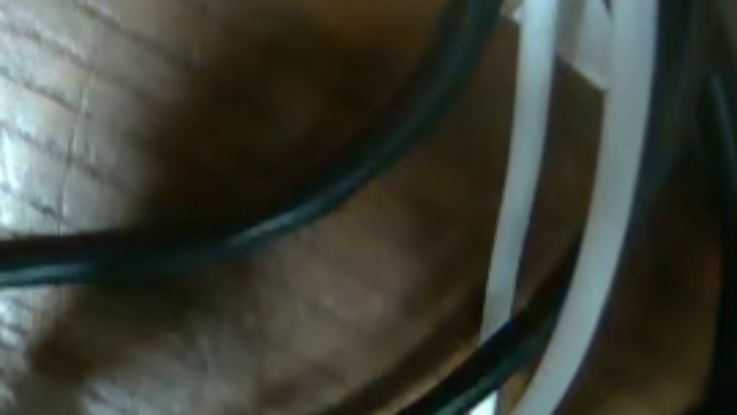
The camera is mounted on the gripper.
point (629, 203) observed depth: 9.0 centimetres
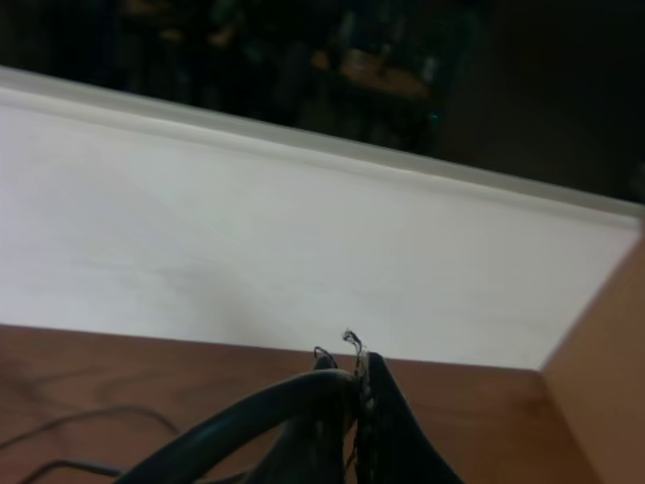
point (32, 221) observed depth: 57.5 centimetres
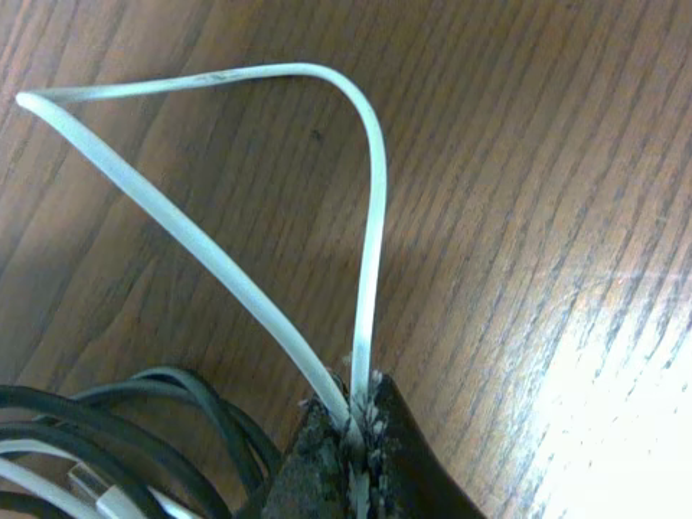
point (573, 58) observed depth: 11.6 centimetres
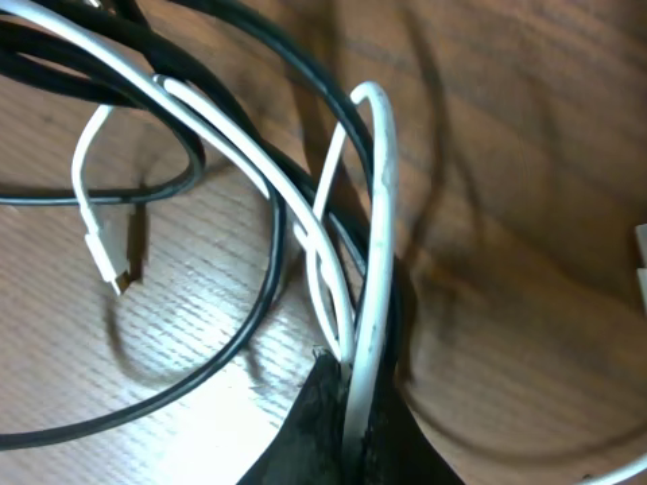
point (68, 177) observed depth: 15.8 centimetres
